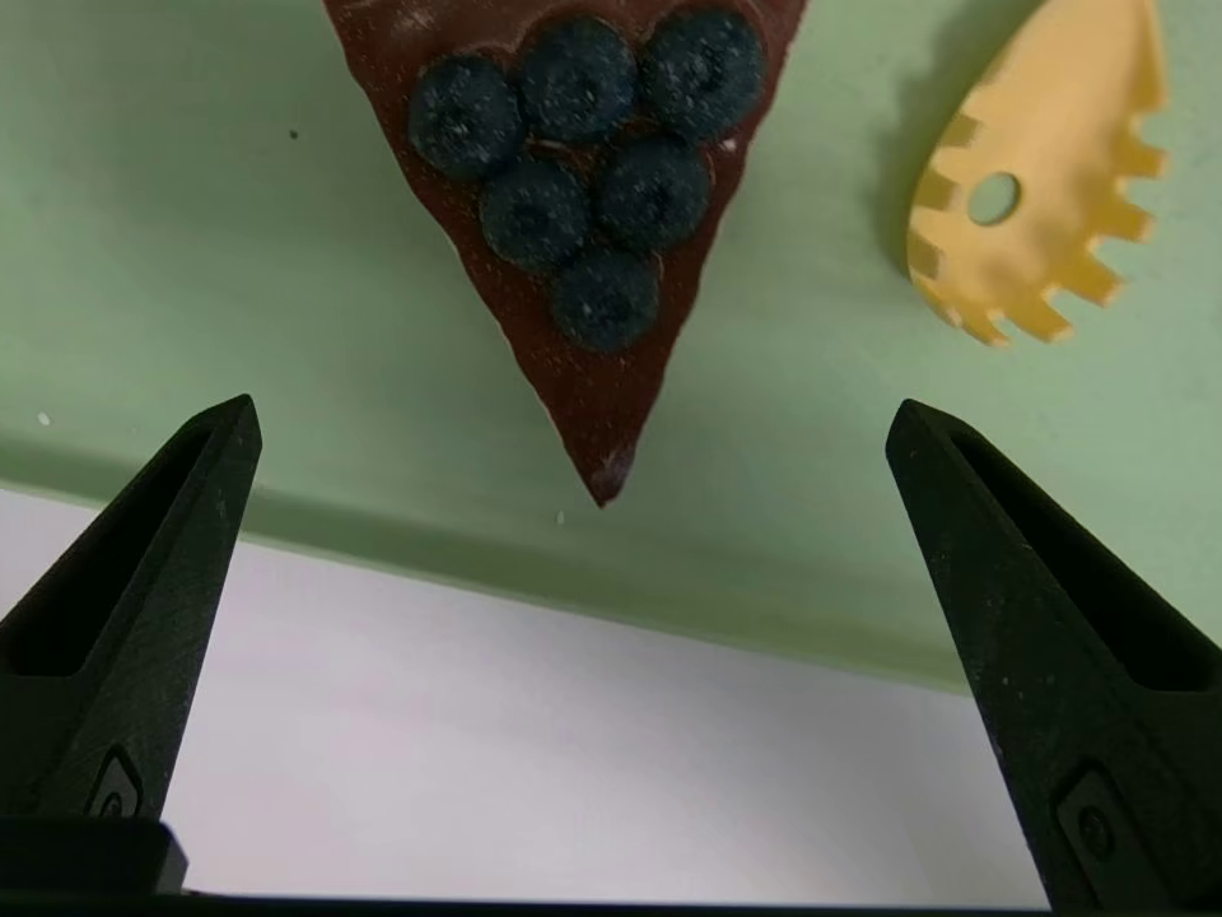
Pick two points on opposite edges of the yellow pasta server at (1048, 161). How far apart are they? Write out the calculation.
Real size ≈ 3.7 cm
Opposite edges: (953, 114), (1137, 205)
Size in the image = √((1137 - 953)² + (205 - 114)²) = 205 px
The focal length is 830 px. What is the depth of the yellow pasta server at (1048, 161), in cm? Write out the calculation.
Distance = focal length · real size / size in the image = 830 · 3.7 / 205 = 15.0 cm
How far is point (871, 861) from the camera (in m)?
0.229
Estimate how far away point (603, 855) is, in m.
0.236
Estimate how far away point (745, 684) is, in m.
0.208
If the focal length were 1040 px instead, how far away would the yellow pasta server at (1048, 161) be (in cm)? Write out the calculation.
Distance = focal length · real size / size in the image = 1040 · 3.7 / 205 = 18.8 cm
